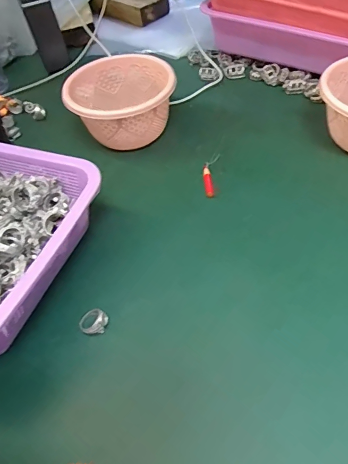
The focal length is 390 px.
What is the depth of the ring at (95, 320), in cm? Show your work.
Opposite edges: (78, 322), (108, 322)
Actual span ≈ 2.9 cm
Span in the image = 108 - 78 = 30 px
Distance = focal length × actual span / span in the image = 390 × 2.9 / 30 = 37.7 cm
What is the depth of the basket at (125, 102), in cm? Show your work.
Opposite edges: (61, 89), (175, 89)
Actual span ≈ 16.3 cm
Span in the image = 175 - 61 = 114 px
Distance = focal length × actual span / span in the image = 390 × 16.3 / 114 = 55.8 cm
